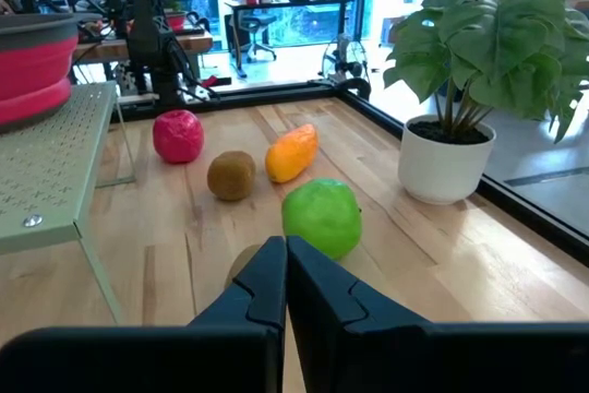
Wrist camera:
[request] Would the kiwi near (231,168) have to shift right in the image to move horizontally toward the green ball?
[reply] yes
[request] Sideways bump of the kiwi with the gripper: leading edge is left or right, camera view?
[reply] left
